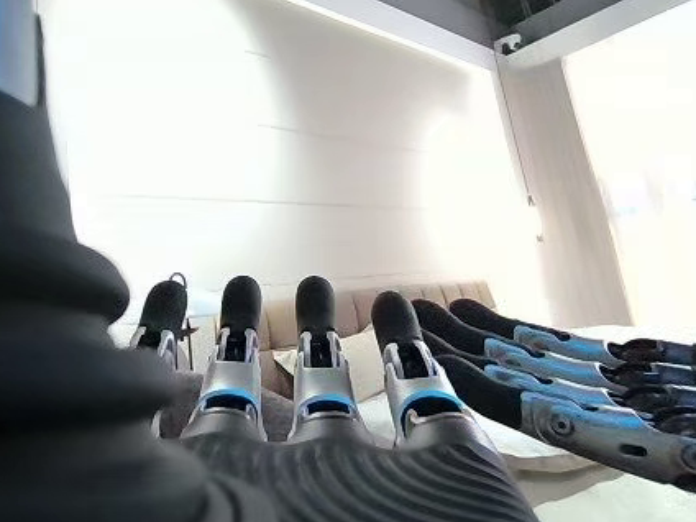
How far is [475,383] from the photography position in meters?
0.168

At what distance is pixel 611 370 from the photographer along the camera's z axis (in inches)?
6.96

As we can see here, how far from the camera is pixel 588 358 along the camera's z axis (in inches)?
7.13

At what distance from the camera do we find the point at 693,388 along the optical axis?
0.160 m

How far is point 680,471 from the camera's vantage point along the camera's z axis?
0.475 ft

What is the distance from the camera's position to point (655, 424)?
151 millimetres

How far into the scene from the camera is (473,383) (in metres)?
0.169

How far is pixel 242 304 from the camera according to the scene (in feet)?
0.439

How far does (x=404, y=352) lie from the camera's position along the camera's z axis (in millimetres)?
122
